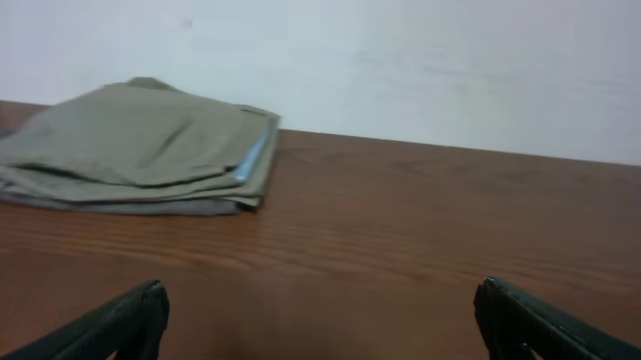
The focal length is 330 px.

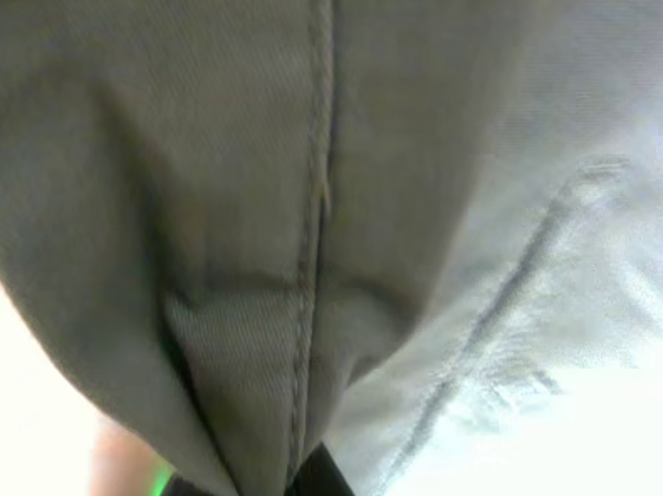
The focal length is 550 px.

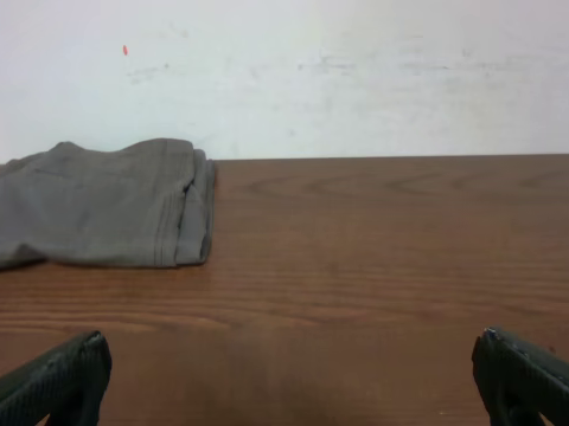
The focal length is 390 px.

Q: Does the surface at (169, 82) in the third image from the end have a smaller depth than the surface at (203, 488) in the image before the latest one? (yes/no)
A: No
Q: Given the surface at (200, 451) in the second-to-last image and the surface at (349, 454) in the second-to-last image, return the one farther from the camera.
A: The surface at (349, 454) in the second-to-last image
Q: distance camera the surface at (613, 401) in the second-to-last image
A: ~8.7 inches
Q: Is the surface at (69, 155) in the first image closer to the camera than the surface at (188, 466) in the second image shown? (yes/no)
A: No
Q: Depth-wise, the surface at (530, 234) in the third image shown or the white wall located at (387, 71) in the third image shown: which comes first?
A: The surface at (530, 234) in the third image shown
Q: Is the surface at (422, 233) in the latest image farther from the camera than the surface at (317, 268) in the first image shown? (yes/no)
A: Yes
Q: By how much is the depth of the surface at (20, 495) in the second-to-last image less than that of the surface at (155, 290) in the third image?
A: 4.8 inches
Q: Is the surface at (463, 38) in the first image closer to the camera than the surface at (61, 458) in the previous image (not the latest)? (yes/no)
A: No
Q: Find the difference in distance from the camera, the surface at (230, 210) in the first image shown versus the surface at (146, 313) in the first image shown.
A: ~11.5 inches
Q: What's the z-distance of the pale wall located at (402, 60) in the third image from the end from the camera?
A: ~21.5 inches
